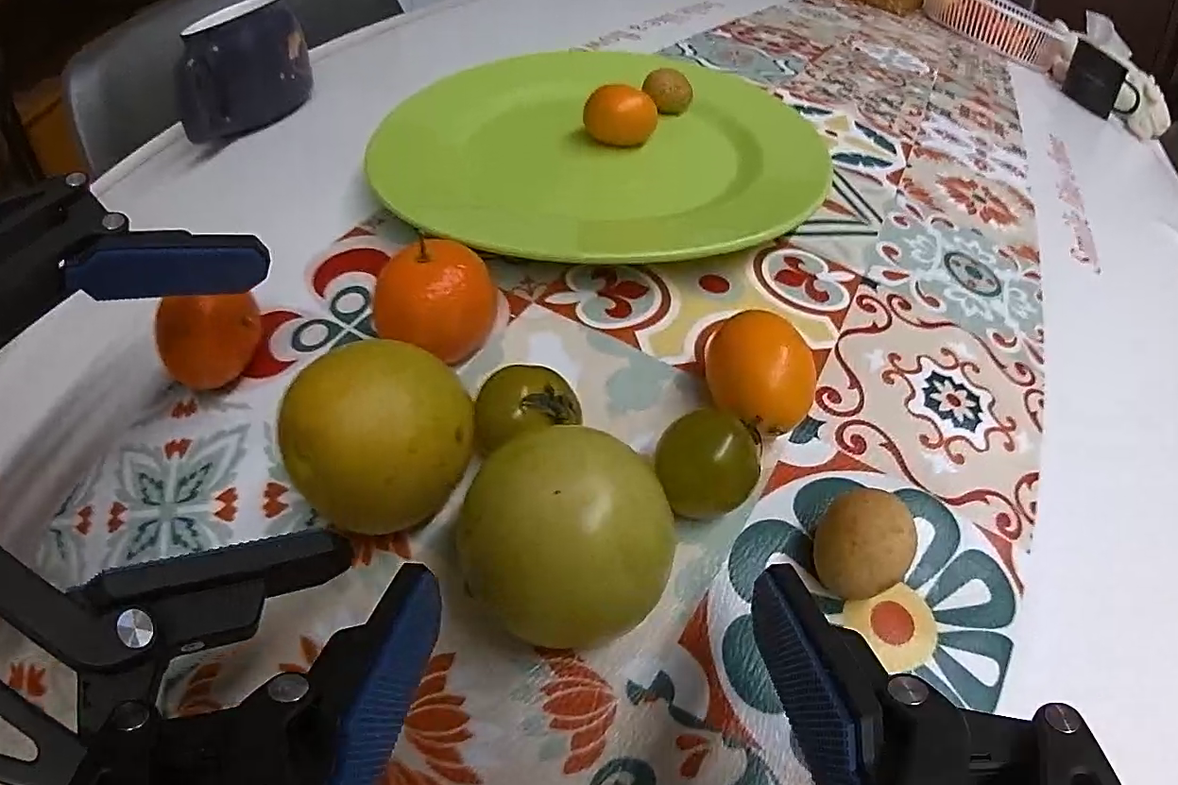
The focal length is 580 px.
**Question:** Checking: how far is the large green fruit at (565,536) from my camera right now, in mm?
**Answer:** 110 mm.

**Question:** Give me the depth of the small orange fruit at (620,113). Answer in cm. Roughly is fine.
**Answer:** Estimated at 25 cm.

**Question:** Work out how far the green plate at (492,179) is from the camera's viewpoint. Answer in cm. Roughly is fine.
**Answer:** Roughly 25 cm.

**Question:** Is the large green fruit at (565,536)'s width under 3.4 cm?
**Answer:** No

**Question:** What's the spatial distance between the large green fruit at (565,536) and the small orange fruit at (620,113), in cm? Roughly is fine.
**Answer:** Around 22 cm, point to point.

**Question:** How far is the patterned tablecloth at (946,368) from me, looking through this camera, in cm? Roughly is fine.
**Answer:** The patterned tablecloth at (946,368) sits about 19 cm away.

